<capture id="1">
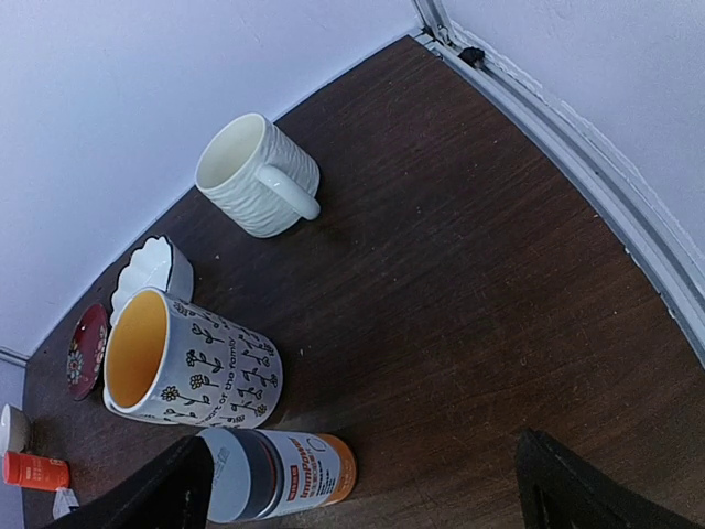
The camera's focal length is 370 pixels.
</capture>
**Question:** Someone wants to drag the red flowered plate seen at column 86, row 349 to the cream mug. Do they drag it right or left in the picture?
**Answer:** right

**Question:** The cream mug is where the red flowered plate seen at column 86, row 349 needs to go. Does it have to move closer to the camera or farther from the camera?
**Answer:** closer

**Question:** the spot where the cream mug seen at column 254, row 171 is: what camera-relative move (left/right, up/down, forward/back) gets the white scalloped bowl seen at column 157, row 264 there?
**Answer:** right 0.163 meters, then up 0.080 meters, then back 0.124 meters

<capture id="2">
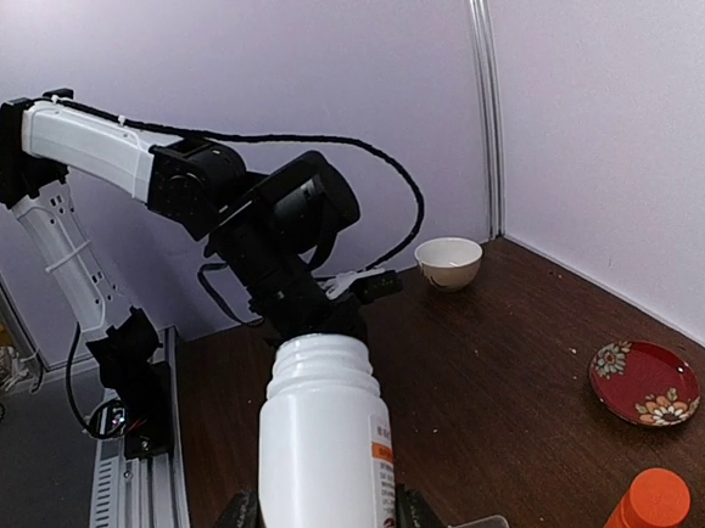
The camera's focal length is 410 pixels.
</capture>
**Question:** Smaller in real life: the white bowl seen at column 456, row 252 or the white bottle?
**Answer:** the white bottle

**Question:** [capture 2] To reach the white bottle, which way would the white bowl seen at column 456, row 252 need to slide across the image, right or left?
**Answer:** left

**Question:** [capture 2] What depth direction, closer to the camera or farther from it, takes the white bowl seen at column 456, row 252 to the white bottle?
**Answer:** closer

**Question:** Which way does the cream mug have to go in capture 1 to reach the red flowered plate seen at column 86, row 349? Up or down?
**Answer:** down

